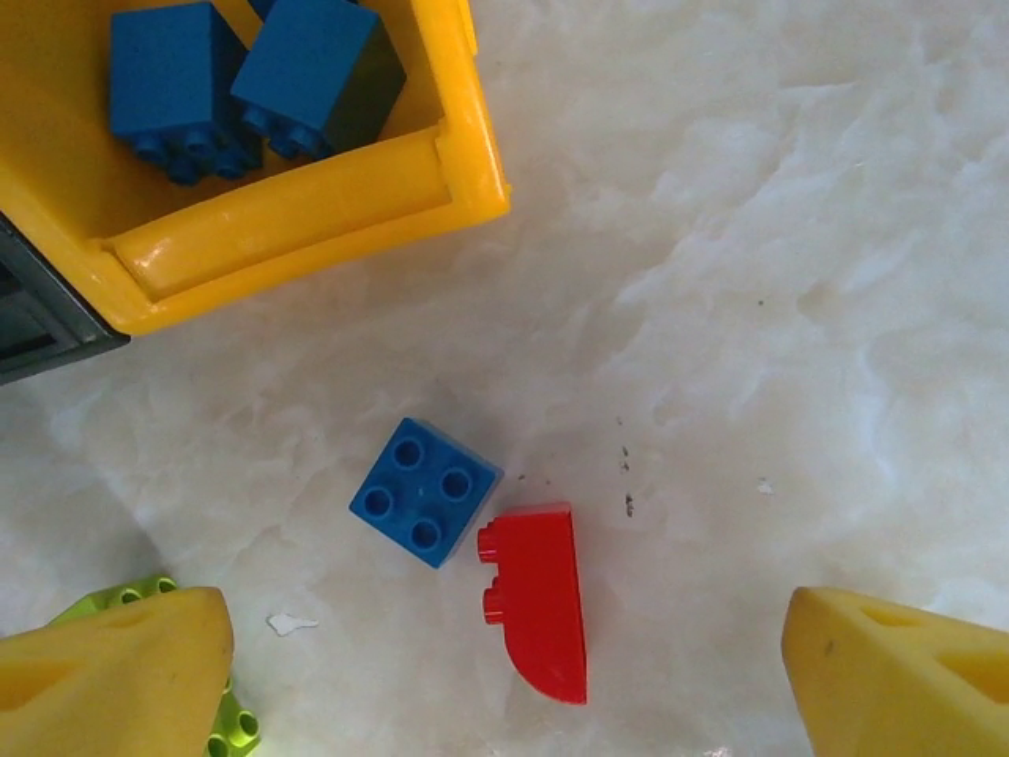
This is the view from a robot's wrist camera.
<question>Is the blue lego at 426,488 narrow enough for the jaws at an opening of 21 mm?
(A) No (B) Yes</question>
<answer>A</answer>
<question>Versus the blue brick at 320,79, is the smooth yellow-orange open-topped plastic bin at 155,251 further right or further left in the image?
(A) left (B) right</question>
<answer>A</answer>
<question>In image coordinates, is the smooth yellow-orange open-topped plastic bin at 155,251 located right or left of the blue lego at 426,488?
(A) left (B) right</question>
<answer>A</answer>
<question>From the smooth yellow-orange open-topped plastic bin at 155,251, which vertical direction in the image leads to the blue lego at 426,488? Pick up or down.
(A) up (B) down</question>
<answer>B</answer>
